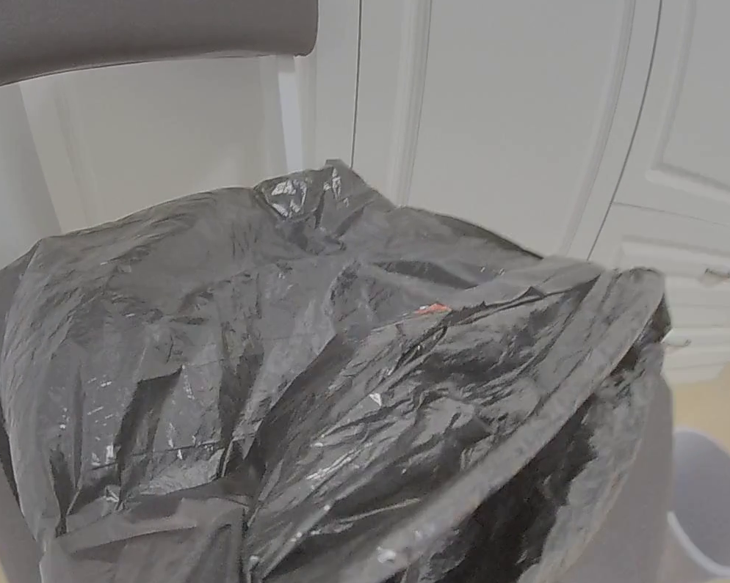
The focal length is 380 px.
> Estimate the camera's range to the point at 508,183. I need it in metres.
0.508
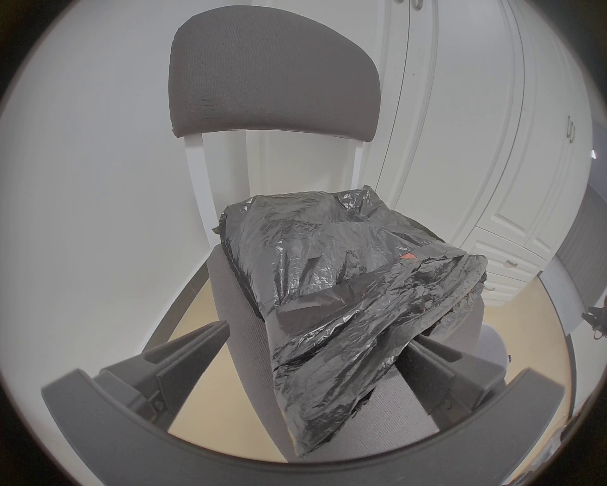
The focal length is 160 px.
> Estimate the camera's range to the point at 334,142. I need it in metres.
0.381
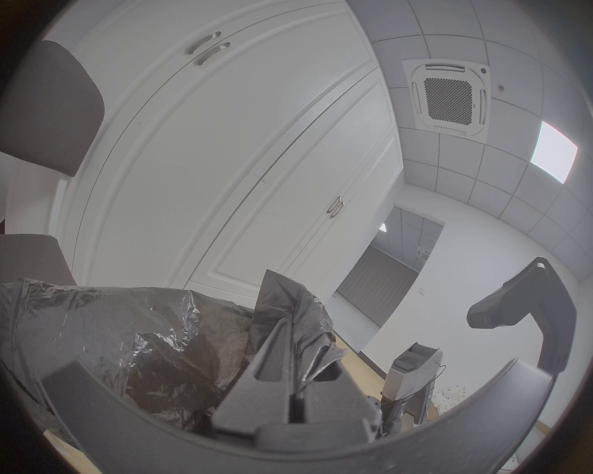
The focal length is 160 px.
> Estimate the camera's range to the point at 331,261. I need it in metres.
1.013
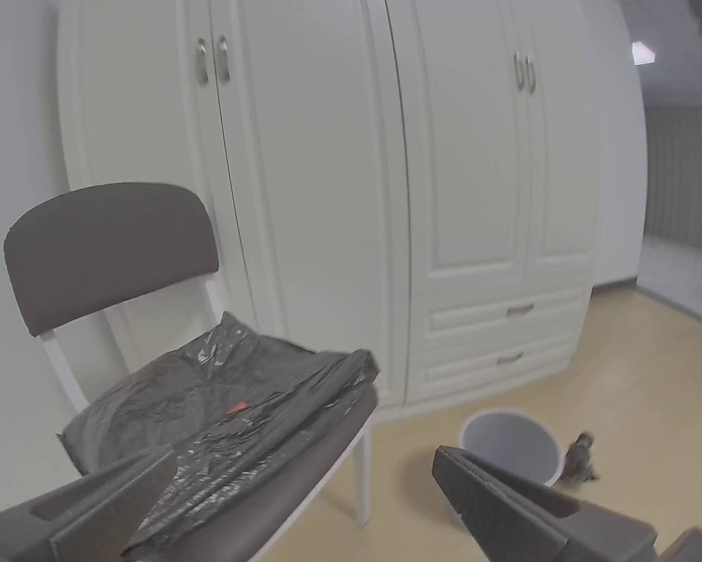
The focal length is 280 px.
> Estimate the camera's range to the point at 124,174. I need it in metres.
0.492
